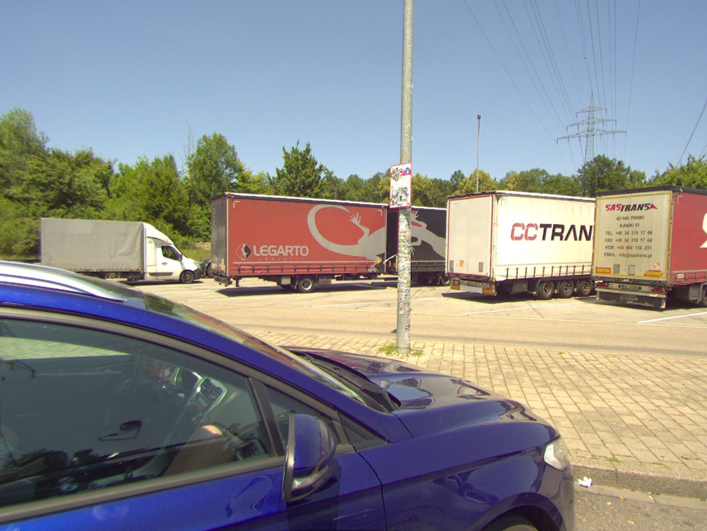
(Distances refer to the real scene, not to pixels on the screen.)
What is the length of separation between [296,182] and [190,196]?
1102cm

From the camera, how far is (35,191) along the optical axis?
35757mm

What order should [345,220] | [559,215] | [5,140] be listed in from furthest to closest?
[5,140], [345,220], [559,215]

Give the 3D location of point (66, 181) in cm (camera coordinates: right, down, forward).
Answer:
(-2413, -676, 3630)

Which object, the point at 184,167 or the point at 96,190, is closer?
the point at 96,190

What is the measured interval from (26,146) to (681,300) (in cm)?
5622

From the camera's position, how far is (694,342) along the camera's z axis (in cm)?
853

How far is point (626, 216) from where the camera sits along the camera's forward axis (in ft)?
50.4

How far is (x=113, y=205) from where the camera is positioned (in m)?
38.3

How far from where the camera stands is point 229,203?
56.5ft

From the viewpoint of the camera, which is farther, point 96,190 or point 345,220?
point 96,190

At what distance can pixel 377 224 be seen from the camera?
20935 millimetres

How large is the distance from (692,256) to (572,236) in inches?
161

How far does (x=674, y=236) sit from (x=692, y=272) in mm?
1887

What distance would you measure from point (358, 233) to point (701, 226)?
42.6 feet

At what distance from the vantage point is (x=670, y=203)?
47.4 ft

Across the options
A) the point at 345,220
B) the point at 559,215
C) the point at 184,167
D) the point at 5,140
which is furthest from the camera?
the point at 184,167

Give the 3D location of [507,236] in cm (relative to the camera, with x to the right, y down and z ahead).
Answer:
(573, -101, 1631)

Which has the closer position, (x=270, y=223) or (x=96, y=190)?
(x=270, y=223)

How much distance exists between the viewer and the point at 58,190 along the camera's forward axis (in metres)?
36.2

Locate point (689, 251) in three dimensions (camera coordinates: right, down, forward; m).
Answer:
(11.62, -0.47, 15.27)

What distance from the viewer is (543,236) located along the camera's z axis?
17417 mm

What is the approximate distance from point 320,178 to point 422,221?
2541 cm
